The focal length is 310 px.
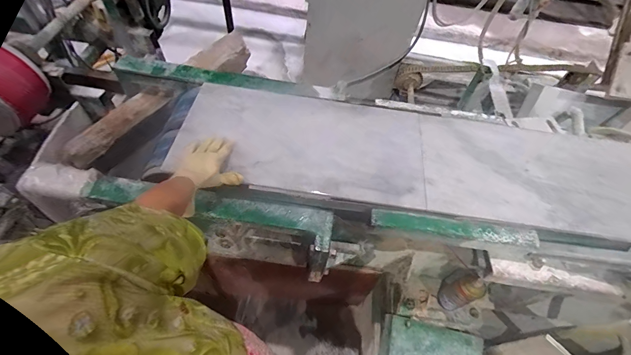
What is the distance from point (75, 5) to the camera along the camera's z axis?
2.920 ft

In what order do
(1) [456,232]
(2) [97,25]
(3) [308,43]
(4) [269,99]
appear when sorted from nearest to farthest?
1. (1) [456,232]
2. (4) [269,99]
3. (2) [97,25]
4. (3) [308,43]

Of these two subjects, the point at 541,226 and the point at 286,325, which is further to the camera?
the point at 286,325

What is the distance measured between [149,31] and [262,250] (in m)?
0.902

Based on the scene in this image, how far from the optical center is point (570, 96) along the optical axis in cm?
97.2

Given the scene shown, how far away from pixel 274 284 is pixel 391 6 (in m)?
1.187

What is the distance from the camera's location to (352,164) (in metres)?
0.734

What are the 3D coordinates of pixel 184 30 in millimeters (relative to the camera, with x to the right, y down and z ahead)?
(-643, -720, 1513)

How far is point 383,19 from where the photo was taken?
1297mm

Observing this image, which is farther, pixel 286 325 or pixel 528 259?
pixel 286 325

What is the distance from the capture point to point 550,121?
0.914m

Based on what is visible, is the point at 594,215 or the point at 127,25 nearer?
the point at 594,215

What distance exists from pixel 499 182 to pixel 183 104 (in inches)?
32.04

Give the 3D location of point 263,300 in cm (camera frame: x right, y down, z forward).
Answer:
(-19.0, 44.9, 112.1)

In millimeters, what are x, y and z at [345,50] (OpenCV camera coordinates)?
(135, -567, 1373)

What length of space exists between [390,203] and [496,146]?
1.109ft

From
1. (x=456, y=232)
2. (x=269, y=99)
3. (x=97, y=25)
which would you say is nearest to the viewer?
(x=456, y=232)

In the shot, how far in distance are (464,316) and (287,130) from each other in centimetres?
72.1

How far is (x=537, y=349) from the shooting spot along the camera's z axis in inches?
29.36

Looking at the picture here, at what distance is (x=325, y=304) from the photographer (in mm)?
1165

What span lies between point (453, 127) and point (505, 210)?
0.797 feet

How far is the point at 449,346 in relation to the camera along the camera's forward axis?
0.864m

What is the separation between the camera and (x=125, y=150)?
895mm
